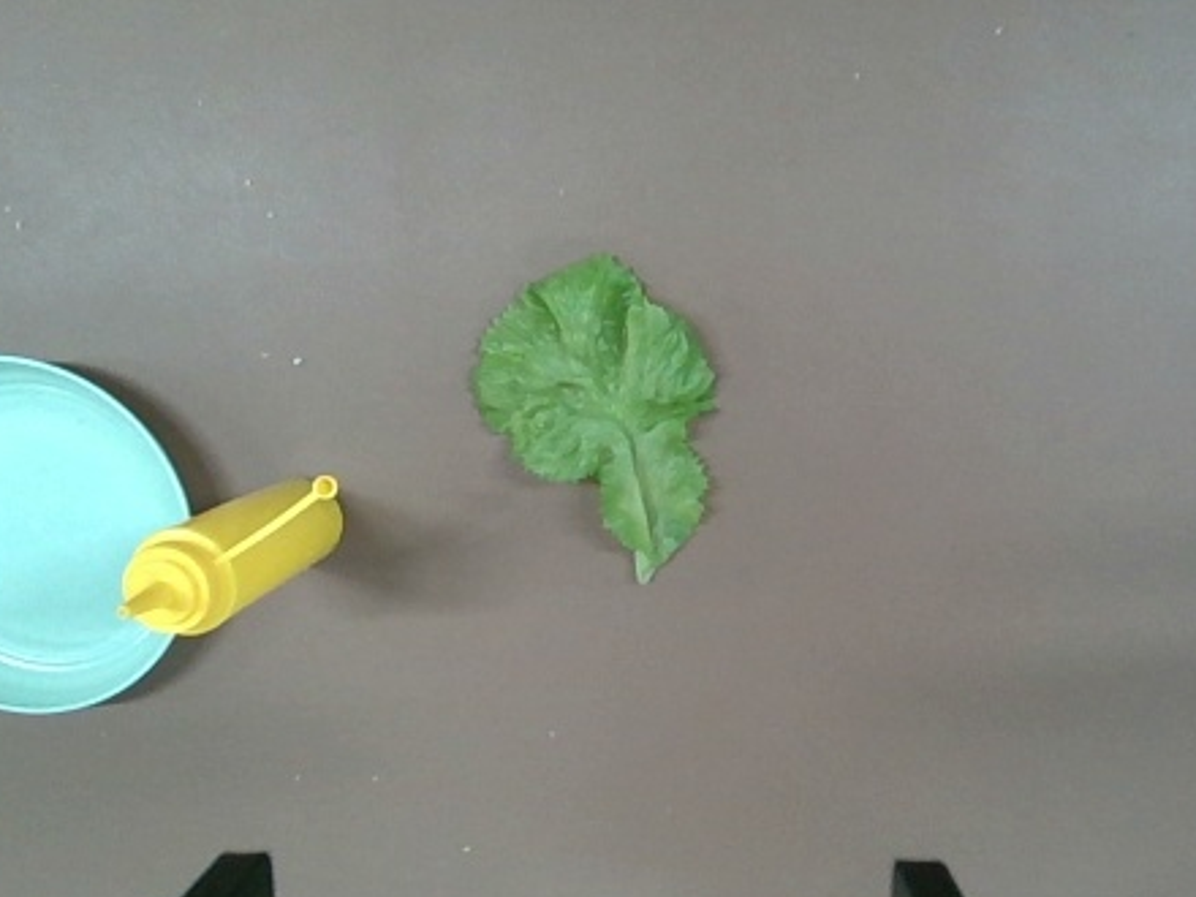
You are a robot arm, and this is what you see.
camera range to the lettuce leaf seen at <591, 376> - 0.547 m
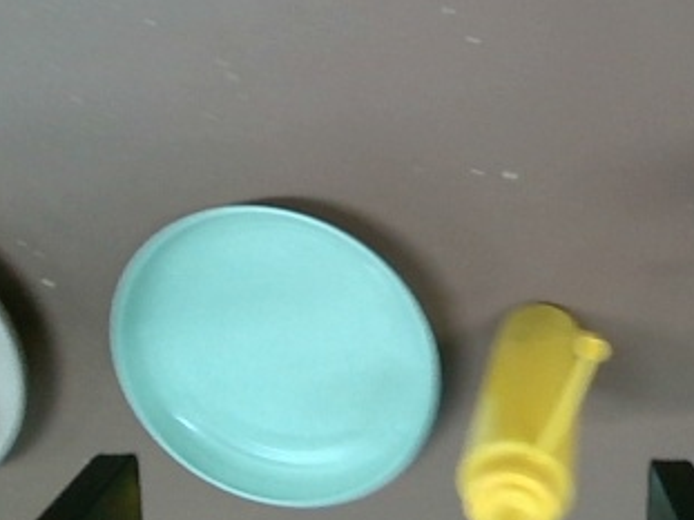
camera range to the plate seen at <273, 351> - 0.528 m
